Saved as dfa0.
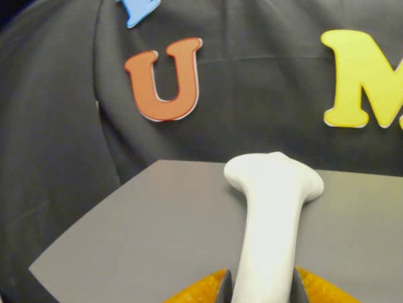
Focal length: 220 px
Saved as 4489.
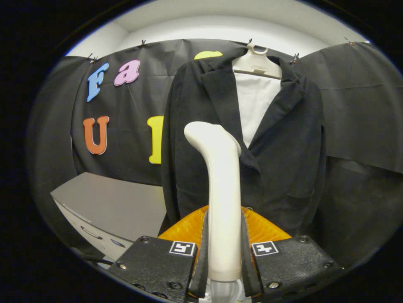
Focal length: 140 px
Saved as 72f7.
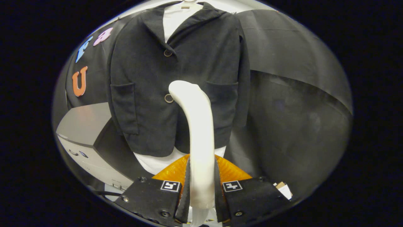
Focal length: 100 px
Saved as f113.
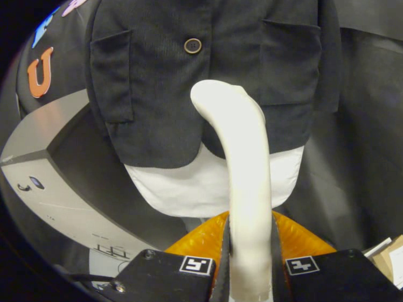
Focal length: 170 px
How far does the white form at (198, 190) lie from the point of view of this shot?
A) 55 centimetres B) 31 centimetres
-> B)
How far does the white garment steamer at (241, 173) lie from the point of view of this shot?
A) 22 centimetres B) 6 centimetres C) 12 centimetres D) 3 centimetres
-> C)
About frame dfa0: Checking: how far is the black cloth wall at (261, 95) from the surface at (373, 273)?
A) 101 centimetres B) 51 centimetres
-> B)
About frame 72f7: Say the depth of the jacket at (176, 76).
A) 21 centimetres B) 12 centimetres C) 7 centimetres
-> A)
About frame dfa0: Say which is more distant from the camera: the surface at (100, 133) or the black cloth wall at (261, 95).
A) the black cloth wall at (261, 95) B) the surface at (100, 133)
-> B)
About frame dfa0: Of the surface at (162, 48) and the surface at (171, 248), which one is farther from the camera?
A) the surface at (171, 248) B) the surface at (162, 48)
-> B)
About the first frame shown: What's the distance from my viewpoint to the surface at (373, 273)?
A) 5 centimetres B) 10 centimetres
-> B)
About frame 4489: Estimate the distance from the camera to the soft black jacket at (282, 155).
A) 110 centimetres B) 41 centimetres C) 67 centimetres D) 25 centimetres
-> D)
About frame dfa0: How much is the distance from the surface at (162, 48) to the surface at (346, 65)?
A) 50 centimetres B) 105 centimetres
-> A)
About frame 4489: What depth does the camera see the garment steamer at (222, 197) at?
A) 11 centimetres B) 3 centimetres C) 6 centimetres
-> A)
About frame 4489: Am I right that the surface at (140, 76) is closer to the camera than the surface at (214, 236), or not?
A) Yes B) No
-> B)
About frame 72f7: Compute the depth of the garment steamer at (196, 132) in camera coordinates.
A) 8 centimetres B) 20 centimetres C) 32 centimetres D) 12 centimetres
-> D)
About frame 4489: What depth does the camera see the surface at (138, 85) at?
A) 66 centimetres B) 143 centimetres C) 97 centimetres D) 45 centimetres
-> A)
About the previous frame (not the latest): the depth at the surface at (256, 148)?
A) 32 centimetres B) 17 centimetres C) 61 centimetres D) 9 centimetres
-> C)
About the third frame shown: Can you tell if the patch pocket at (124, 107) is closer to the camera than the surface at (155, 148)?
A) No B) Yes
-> B)
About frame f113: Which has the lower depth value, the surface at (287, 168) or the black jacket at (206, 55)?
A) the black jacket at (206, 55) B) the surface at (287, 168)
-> A)
